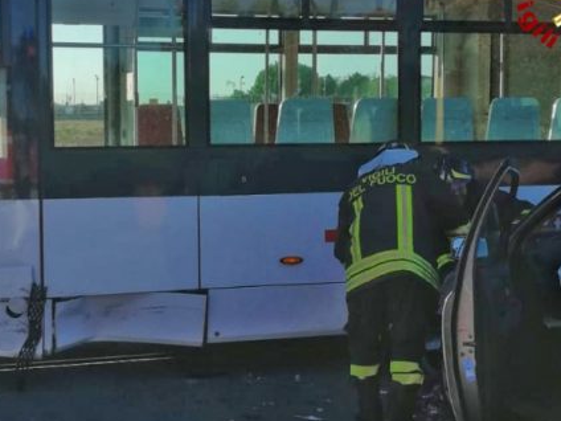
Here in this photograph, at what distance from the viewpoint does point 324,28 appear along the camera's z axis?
663 cm

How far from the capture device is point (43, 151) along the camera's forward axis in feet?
20.0

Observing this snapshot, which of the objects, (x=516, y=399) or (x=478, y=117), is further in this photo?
(x=478, y=117)

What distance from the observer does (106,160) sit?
6.25 m

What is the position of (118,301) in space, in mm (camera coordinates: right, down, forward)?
(-1094, 612, 6405)

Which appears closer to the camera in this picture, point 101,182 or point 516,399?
point 516,399

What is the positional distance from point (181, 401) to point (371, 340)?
1453 millimetres

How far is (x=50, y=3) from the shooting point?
612 cm

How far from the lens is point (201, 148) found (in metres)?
6.43

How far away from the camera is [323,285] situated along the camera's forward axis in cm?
672

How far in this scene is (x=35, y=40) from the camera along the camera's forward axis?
20.0 feet

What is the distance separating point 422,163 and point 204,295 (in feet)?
6.04

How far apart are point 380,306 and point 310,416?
0.93 m

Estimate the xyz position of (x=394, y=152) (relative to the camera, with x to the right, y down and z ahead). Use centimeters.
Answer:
(66, -33, 556)

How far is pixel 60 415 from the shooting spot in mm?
5879

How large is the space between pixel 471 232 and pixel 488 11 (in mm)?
2919

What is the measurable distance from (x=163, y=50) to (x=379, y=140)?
168 cm

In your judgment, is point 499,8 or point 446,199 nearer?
point 446,199

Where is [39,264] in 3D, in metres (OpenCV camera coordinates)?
(-1.56, 0.35, 6.11)

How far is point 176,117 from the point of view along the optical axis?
253 inches

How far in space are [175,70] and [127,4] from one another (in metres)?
0.54
